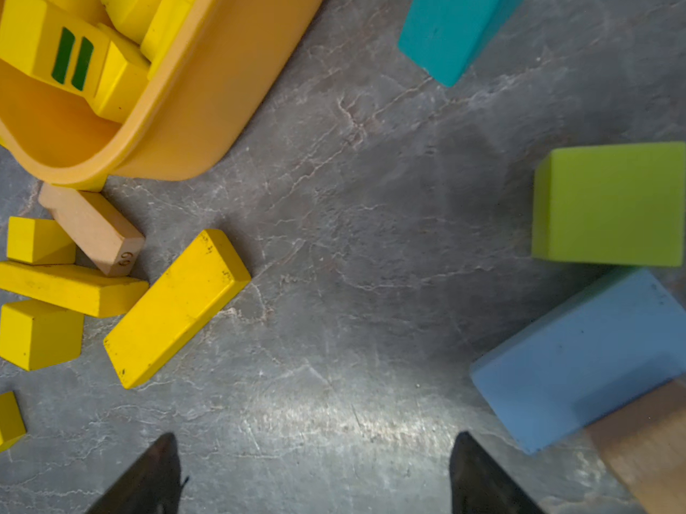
Q: From which side of the photo should a sideways-moving cover start so that the yellow block seen at column 206, row 276 stays visible longer than the small yellow cube seen at column 41, row 242, right or left?
A: left
Q: To bring the yellow block seen at column 206, row 276 toward the small yellow cube seen at column 41, row 242, should the gripper drag it rightward in the image?
A: no
